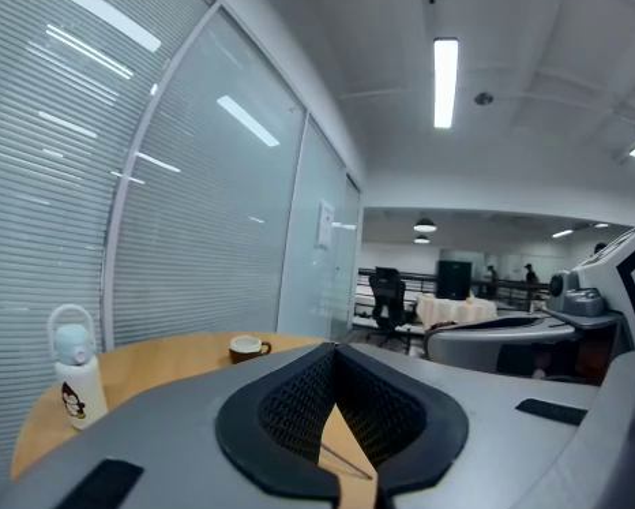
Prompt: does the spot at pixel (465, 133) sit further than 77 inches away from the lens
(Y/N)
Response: Y

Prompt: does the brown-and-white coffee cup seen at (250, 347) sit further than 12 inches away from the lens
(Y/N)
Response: Y

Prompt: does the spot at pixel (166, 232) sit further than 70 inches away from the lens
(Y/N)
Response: N

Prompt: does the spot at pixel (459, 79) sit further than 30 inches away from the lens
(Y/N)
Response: Y

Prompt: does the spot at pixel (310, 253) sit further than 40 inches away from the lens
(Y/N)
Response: Y

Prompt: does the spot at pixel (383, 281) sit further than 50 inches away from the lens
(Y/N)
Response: Y

